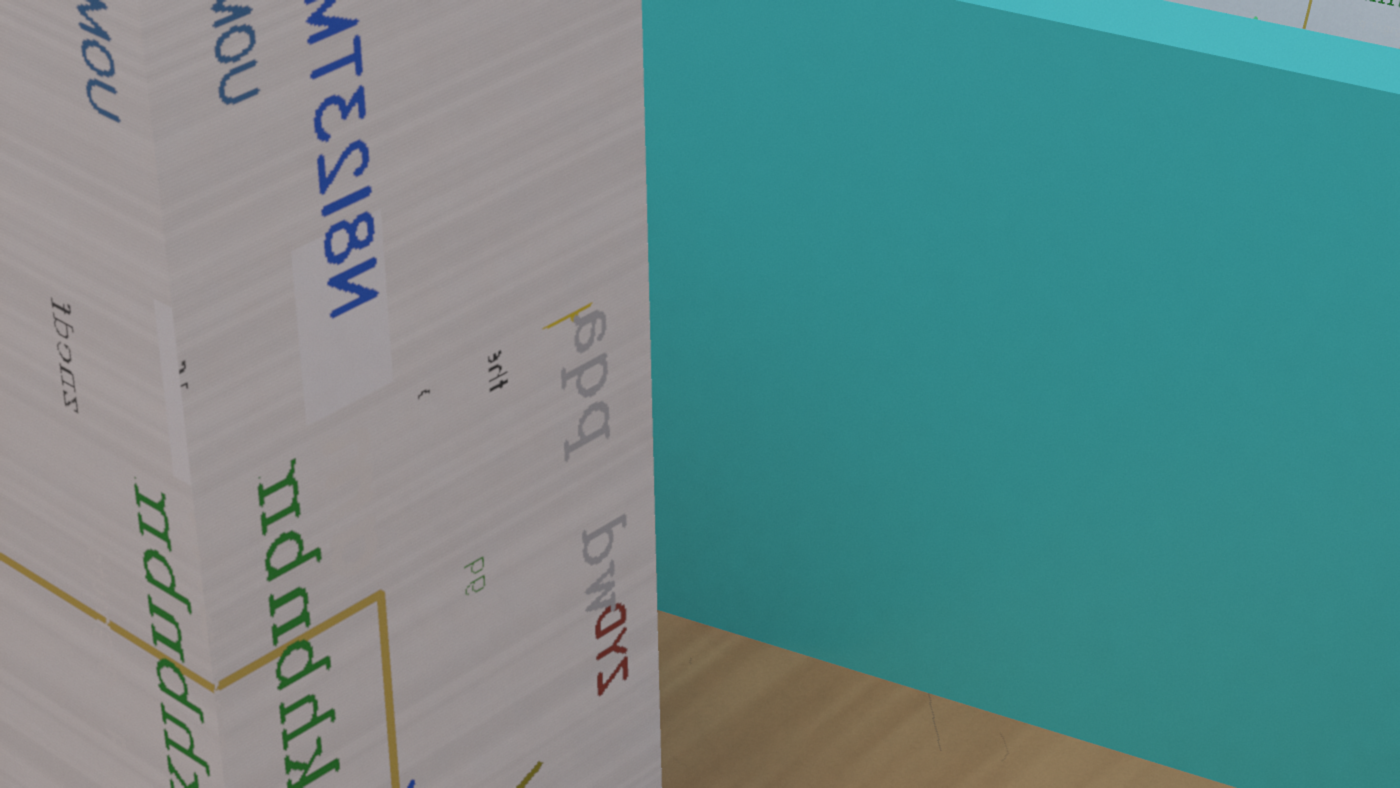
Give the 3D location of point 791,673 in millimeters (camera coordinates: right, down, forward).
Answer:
(15, 45, 541)

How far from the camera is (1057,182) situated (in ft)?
1.570

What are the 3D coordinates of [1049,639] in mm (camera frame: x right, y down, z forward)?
(53, 38, 519)

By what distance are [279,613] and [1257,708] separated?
24.5 cm

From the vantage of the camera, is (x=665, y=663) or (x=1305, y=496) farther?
(x=665, y=663)

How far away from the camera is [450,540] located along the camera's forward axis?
0.307 metres

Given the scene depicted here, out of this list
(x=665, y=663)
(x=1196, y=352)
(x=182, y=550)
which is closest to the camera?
(x=182, y=550)

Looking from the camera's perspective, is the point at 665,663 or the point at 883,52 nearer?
the point at 883,52

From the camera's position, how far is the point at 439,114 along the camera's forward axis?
0.939ft

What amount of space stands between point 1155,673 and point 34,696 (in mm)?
236

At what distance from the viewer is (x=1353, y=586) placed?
0.486 m

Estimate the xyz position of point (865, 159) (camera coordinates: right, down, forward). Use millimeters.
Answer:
(24, -34, 493)

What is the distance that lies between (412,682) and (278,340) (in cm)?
4.3

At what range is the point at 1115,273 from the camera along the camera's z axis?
1.578ft

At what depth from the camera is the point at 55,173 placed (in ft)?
0.904

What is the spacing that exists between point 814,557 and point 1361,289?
0.109 meters

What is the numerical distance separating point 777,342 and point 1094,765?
0.265 ft

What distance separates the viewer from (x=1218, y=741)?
1.679 feet

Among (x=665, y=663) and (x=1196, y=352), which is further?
(x=665, y=663)

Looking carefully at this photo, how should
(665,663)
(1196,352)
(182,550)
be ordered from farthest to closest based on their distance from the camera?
(665,663) > (1196,352) > (182,550)

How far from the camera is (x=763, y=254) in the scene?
511 mm

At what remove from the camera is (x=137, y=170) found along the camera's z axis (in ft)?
0.875

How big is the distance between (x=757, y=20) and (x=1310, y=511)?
10.6 cm
